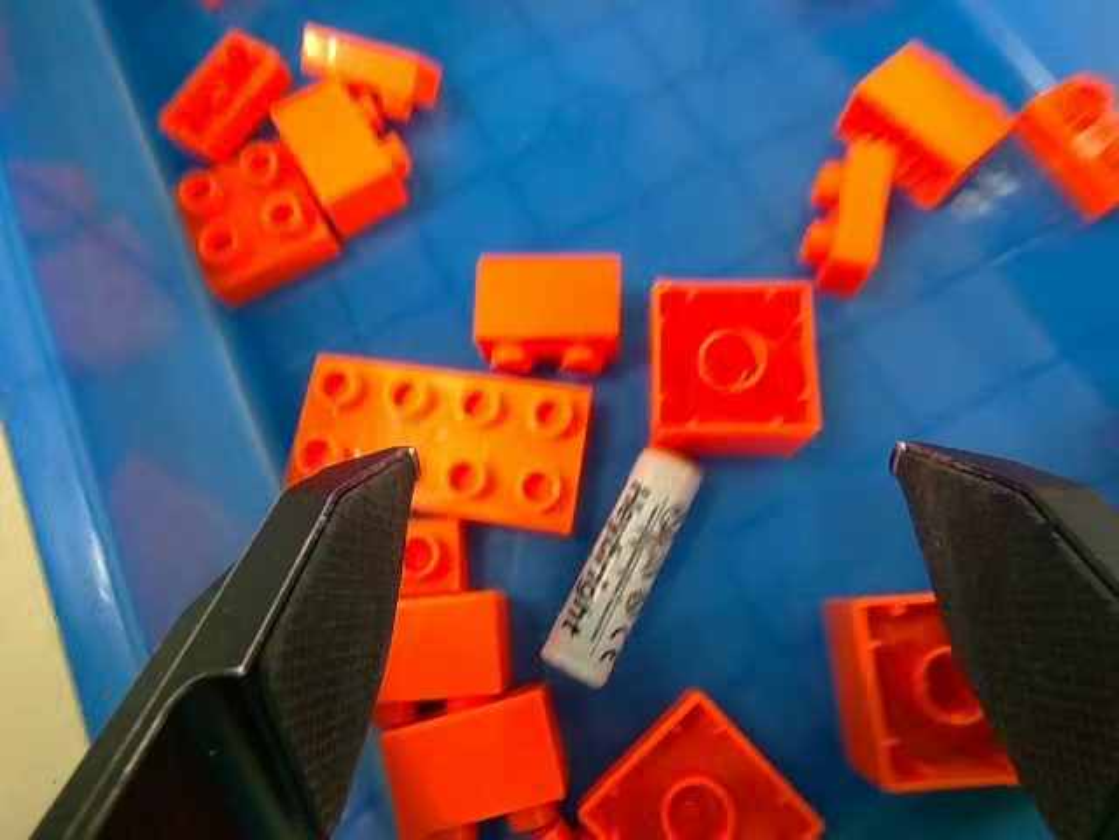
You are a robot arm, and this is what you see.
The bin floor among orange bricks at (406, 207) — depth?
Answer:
It's about 17.1 centimeters away.
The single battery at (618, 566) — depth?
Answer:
It's about 13.3 centimeters away.
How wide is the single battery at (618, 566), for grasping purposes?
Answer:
Roughly 1.3 centimeters.
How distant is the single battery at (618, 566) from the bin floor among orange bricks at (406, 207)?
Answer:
About 10.2 centimeters.
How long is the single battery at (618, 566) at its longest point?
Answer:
close to 4.7 centimeters
